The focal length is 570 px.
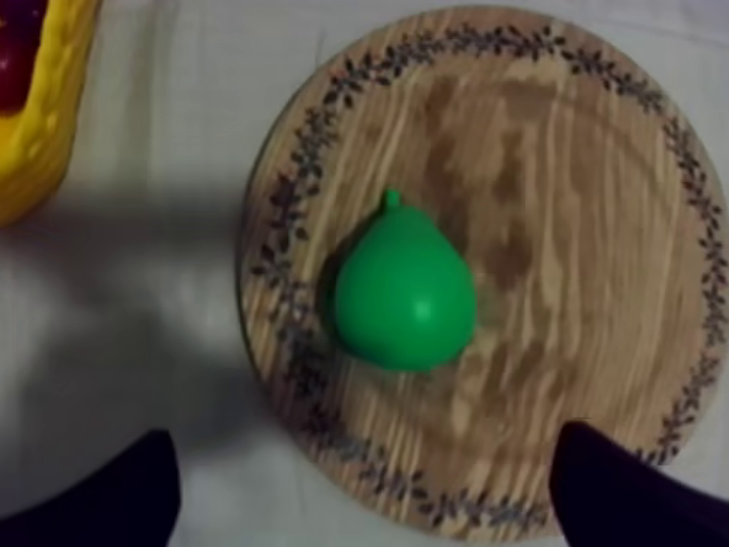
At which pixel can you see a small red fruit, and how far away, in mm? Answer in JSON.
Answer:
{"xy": [0, 67], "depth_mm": 262}

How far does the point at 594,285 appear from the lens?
12.71 inches

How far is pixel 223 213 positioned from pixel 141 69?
10.5 centimetres

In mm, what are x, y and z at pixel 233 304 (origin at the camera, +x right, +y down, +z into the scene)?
(-73, 17, 308)

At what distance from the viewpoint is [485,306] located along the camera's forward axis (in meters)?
0.315

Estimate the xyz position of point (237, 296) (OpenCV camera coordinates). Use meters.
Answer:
(-0.070, 0.012, 0.306)

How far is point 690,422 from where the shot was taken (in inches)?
12.71

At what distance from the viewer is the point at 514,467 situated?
311 mm

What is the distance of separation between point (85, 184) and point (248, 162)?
0.098 metres

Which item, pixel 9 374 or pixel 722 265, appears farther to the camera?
pixel 722 265

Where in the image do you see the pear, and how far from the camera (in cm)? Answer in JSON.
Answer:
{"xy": [403, 291], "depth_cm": 25.6}

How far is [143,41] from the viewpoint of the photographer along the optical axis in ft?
0.998

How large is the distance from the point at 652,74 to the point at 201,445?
38.6 cm

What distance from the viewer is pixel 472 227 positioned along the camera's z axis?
0.317 metres

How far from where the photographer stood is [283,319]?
30.0 centimetres

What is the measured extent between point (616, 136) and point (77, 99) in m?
0.329

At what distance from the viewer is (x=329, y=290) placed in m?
0.303

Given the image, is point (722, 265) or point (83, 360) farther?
point (722, 265)
